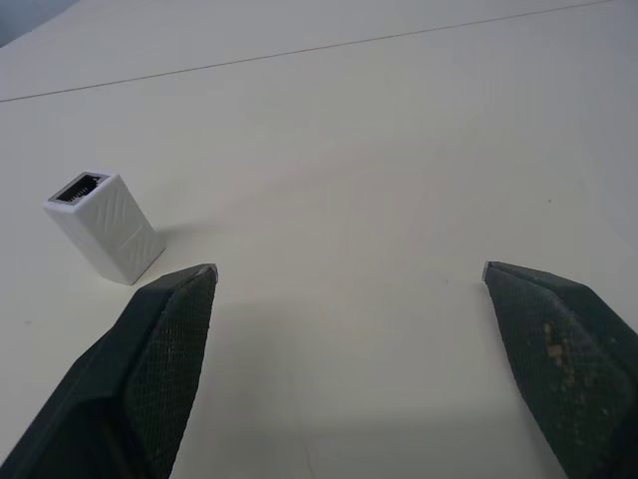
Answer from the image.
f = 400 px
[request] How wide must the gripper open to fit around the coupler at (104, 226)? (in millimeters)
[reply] 25mm
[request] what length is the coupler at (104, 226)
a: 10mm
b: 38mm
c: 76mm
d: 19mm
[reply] b
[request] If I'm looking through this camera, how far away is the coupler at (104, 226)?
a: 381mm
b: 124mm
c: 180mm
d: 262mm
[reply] b
